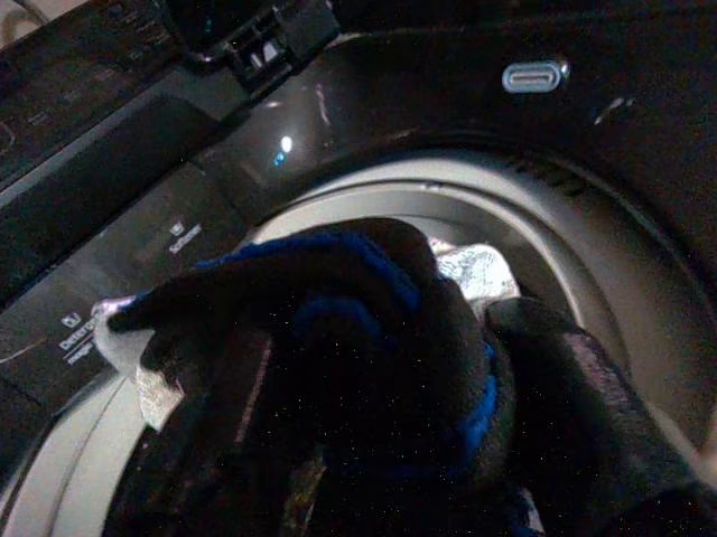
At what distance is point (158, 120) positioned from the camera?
37.4 cm

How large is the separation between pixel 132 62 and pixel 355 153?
210 millimetres

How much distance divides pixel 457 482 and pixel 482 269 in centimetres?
6.1

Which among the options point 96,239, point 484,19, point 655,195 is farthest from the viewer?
point 96,239

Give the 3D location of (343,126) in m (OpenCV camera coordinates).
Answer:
(-0.019, -0.139, 0.454)

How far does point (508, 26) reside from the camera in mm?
304

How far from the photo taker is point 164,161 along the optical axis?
39.3 centimetres

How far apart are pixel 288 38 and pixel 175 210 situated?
0.186 metres

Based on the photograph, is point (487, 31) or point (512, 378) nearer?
point (512, 378)

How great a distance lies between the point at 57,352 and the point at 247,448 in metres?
0.409

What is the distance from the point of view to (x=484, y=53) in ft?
1.063

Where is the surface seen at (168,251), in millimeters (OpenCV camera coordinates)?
(-181, -15, 427)

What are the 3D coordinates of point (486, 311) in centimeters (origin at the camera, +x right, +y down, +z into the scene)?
(2.3, 0.8, 8.6)

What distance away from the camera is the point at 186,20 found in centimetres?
35.4

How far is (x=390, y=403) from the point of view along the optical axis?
0.071 metres

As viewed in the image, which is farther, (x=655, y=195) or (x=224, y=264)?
(x=655, y=195)

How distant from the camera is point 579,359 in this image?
2.63 inches

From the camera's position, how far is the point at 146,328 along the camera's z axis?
10.2 centimetres

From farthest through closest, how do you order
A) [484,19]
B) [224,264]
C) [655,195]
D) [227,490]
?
[484,19] → [655,195] → [224,264] → [227,490]

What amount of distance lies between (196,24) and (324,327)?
1.208 ft

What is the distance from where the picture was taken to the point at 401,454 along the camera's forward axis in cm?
6.9

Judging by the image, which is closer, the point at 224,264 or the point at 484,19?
the point at 224,264

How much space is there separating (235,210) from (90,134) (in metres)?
0.149
